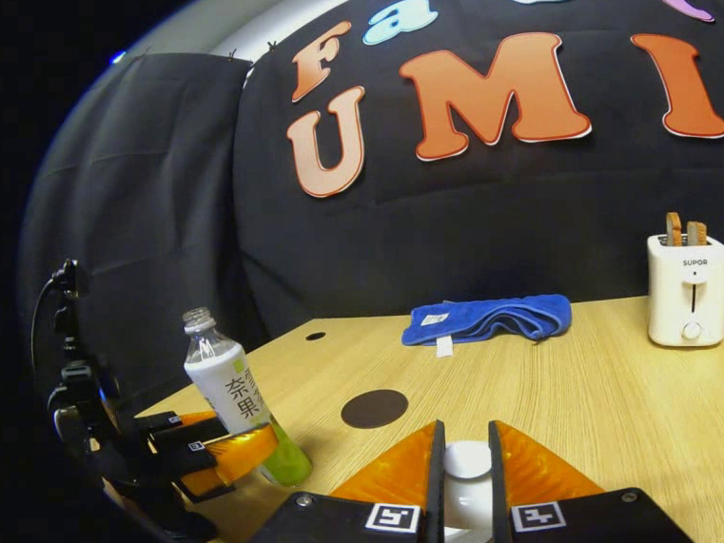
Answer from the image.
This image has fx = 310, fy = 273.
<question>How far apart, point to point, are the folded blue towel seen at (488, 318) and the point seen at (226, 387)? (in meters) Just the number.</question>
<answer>0.446</answer>
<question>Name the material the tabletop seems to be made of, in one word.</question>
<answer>Wood</answer>
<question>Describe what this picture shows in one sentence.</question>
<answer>Two grippers with orange fingers work at a light wooden table, one holding a tilted bottle and the other a white object, with a blue towel and a white toaster further back in front of a black curtain with large letters.</answer>
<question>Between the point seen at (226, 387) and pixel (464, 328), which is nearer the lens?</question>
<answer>point seen at (226, 387)</answer>
